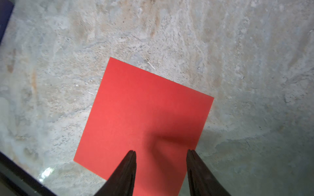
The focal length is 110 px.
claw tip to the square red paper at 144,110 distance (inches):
1.8
